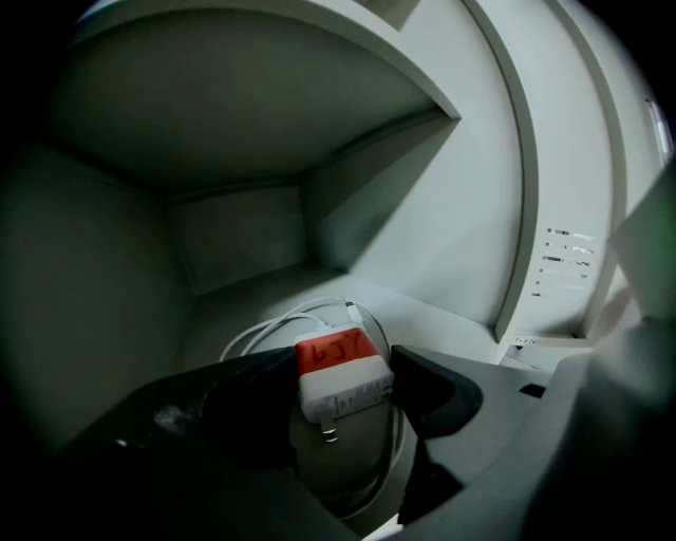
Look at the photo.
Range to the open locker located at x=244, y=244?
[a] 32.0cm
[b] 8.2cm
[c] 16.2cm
[a] 32.0cm
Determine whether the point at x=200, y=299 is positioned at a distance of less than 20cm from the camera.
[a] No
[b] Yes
[a] No
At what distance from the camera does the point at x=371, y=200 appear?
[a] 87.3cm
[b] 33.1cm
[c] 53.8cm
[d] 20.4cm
[d] 20.4cm
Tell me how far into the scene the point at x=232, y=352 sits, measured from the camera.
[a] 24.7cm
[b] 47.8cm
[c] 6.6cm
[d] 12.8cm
[d] 12.8cm
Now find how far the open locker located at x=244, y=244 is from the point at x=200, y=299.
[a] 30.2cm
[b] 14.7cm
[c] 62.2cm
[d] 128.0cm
[b] 14.7cm
